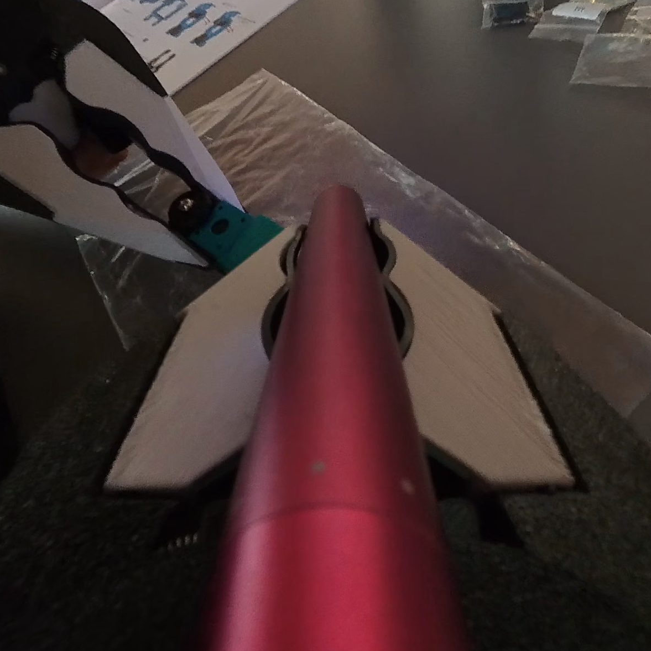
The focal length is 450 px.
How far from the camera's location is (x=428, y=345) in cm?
8.7

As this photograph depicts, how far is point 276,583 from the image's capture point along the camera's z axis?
0.044 meters

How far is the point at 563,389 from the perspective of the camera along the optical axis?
0.255 feet

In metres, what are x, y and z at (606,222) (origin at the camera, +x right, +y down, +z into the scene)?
(0.128, -0.048, 0.192)

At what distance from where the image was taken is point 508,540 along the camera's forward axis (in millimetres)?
62

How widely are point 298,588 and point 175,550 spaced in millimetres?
20

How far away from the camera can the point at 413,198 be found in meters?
0.227

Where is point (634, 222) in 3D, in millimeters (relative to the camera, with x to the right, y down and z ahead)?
(138, -47, 188)

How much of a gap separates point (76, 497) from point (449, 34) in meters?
0.334

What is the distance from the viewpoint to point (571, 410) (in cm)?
7.4

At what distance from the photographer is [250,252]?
18.1 cm

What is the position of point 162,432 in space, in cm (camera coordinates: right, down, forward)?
(-2.5, 1.6, 7.4)

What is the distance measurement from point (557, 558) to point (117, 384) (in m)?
0.072

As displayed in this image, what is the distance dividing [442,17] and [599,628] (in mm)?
356

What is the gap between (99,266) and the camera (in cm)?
26.4

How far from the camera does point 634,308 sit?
0.173m

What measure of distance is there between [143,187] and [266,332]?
24.0 centimetres
